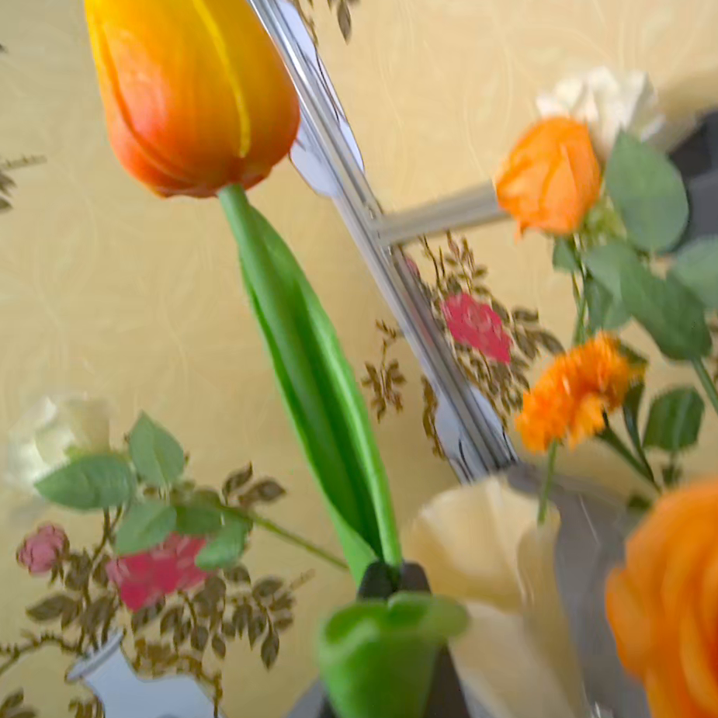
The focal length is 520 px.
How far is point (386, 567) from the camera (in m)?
0.089
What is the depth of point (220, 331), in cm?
67.5
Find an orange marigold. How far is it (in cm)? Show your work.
Location: (582, 387)
Opposite edges: (526, 446), (620, 352)
Size in pixels = sqrt((620 - 526)**2 + (446 - 352)**2) = 133 px
Physical size ~ 6.6 cm
Distance from the camera = focal length * physical size / size in pixels = 520 * 6.6 / 133 = 25.8 cm
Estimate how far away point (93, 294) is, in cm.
59.8
